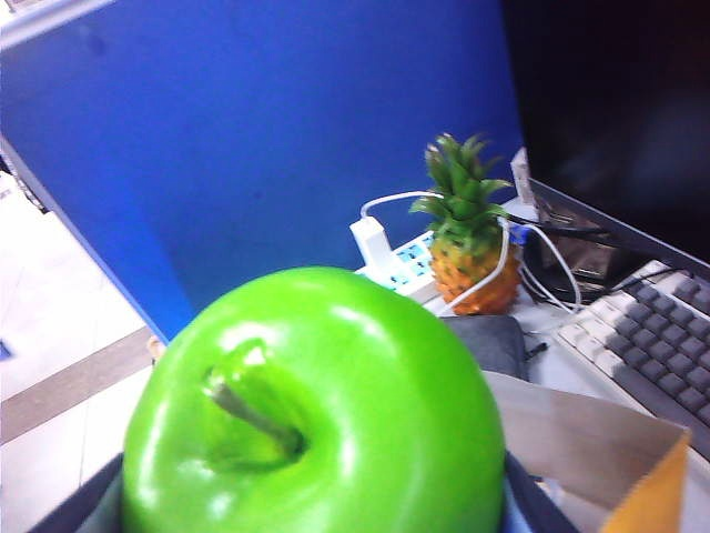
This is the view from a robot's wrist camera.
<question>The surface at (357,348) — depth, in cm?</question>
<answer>9 centimeters.</answer>
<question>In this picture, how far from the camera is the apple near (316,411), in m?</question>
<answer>0.08 meters.</answer>
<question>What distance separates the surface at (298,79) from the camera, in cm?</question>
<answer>59 centimeters.</answer>
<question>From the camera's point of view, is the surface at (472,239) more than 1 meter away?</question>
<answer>Nope.</answer>
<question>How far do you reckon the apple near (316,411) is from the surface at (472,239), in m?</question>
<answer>0.48 meters.</answer>
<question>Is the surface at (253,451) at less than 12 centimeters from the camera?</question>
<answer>Yep.</answer>
